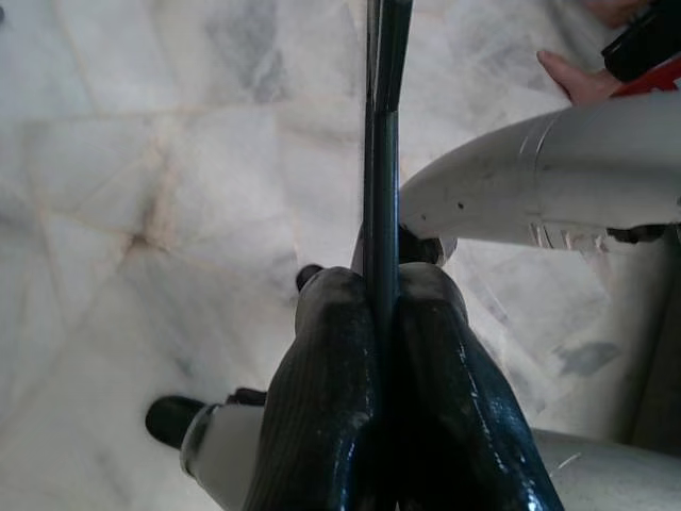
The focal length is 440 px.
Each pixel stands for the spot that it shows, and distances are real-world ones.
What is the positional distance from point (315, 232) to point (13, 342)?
48.2 cm

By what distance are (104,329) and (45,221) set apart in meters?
0.185

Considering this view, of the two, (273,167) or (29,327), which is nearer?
(29,327)

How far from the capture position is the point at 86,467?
0.585 meters

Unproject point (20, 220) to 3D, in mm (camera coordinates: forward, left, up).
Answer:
(629, 474, 51)

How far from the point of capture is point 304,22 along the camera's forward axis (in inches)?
36.27

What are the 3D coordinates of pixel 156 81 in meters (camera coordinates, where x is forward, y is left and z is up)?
(0.765, 0.334, 0.310)

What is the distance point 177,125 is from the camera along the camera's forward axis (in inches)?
29.81

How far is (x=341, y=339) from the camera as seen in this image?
0.064 m

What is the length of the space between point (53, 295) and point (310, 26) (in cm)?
71.9

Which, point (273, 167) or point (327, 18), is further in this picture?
point (327, 18)

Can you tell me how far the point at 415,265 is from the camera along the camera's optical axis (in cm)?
8.7

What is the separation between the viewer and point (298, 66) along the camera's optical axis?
88.7 cm

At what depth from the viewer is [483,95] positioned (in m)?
1.077

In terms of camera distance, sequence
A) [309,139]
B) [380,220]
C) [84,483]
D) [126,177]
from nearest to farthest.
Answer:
[380,220]
[84,483]
[126,177]
[309,139]

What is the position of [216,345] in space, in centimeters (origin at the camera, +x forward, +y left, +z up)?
(68.4, 20.3, -14.3)

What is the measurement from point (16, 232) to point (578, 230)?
0.716 m

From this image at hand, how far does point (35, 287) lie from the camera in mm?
615

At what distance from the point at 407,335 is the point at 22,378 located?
700mm

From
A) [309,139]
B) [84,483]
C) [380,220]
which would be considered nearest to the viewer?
[380,220]

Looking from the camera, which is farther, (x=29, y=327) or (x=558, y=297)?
(x=558, y=297)

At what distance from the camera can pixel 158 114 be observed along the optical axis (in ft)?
2.458

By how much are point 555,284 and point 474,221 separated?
2.580 feet
